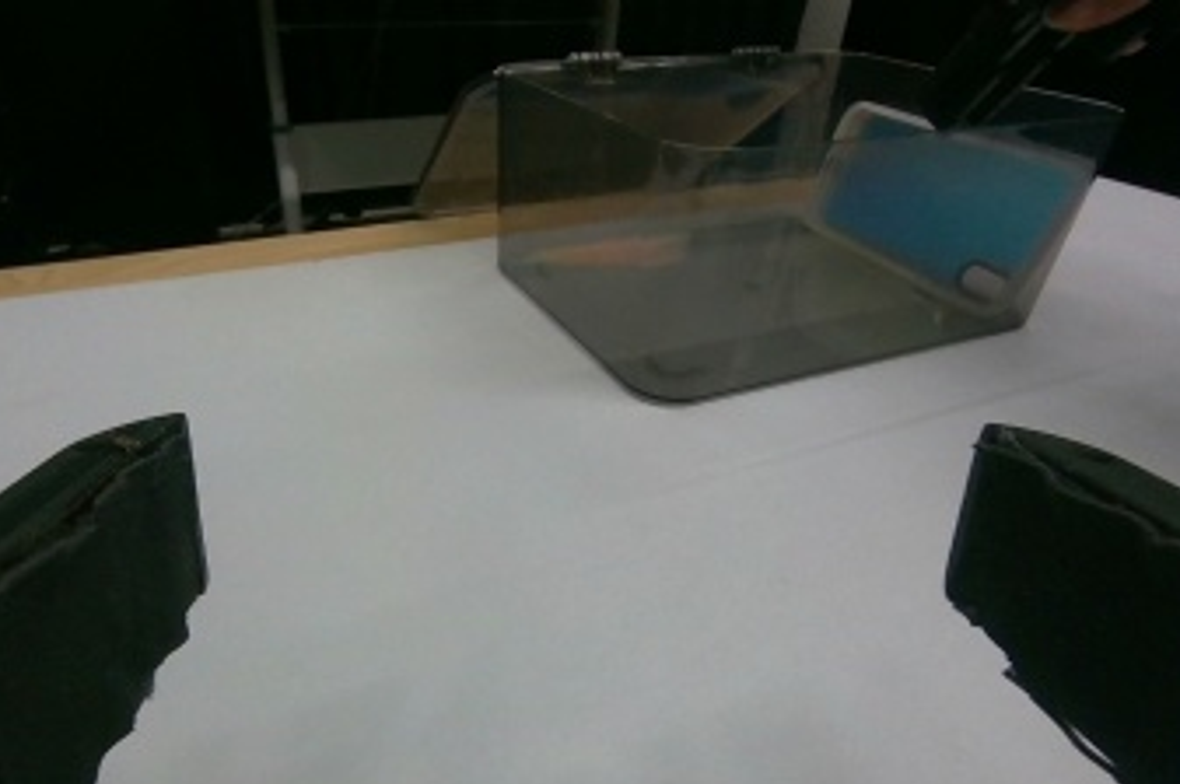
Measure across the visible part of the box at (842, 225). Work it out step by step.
True size ≈ 25.5 cm
Edges: (502, 225), (1069, 225)
Size in pixels = 1069 - 502 = 567 px
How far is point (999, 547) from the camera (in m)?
0.081
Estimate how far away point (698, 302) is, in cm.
27.4
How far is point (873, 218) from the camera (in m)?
0.284
